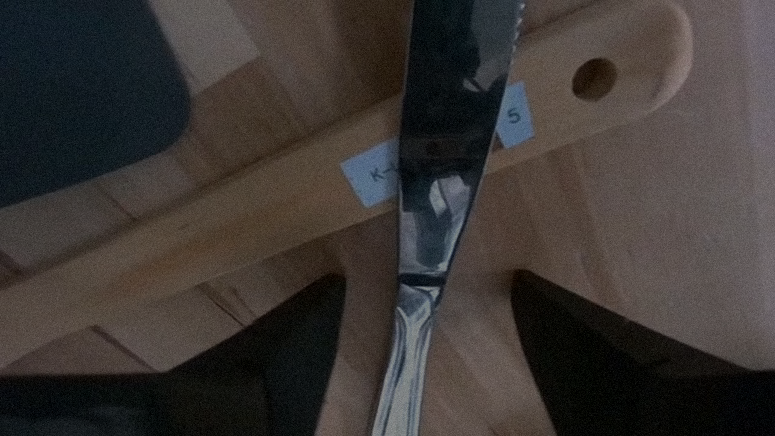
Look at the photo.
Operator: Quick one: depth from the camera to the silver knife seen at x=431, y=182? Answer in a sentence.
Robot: The depth is 8.0 cm.
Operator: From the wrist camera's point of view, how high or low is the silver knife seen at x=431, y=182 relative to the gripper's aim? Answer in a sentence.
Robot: Go 3.5 cm up.
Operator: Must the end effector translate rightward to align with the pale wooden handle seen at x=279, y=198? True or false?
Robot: false
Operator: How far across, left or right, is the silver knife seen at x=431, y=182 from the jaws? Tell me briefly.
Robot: 0.3 cm to the left, more or less.
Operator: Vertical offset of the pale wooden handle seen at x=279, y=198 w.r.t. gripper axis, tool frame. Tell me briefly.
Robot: 2.9 cm up.
